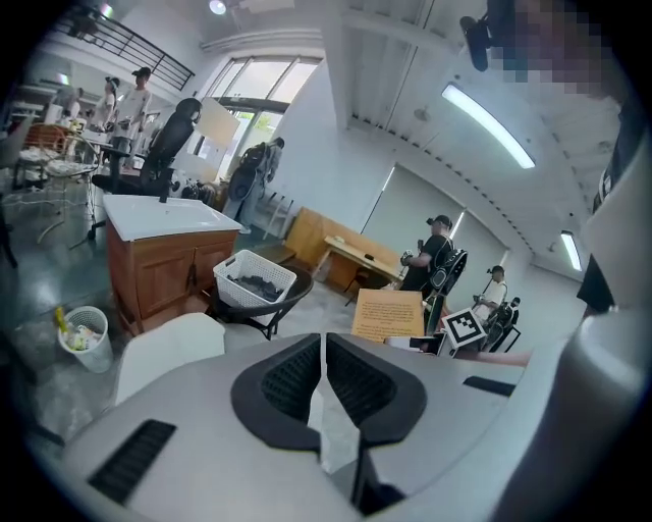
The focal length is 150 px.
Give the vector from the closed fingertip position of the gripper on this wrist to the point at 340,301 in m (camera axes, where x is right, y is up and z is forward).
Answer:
(0.233, -0.631, 2.263)

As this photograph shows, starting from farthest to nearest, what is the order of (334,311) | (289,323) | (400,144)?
(400,144)
(334,311)
(289,323)

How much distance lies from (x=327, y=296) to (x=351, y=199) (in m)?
1.786

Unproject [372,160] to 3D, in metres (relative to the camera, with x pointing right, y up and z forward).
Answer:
(0.872, 1.818, 2.525)

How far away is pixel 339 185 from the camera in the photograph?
268.3 centimetres

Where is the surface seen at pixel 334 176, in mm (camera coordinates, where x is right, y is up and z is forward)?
(170, 1505, 2655)

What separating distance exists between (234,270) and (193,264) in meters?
0.251

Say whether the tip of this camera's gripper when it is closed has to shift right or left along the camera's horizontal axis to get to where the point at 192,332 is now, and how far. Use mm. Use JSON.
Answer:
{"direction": "left", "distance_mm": 489}

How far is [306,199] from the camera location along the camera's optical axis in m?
2.778

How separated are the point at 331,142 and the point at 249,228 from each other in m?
2.187

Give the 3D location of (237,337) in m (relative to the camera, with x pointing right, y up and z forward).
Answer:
(-0.390, -0.357, 0.587)

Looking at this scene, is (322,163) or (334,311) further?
(322,163)

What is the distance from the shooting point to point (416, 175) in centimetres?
255.3

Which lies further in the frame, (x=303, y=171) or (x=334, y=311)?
(x=303, y=171)

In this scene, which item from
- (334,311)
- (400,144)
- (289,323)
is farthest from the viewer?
(400,144)

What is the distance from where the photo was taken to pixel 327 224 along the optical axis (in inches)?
109.45

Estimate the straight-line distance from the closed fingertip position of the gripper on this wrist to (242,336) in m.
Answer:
0.698

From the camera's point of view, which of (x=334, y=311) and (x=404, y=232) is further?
(x=404, y=232)

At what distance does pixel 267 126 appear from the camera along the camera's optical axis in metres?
2.773

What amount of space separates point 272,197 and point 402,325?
2.735 m

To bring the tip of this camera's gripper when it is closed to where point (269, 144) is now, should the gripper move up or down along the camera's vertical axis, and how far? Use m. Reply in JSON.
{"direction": "up", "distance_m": 1.501}

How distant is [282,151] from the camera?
102.62 inches

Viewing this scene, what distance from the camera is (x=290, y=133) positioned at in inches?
99.01

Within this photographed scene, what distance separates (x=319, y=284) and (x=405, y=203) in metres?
2.251

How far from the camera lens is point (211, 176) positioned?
2655 millimetres

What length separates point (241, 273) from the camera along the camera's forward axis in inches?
35.44

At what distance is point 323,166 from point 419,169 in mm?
1828
